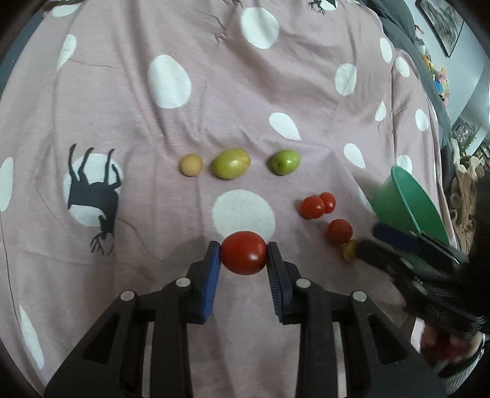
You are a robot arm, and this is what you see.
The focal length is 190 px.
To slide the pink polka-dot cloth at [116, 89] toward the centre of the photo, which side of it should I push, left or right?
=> left
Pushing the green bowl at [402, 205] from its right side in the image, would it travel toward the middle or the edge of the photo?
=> the middle
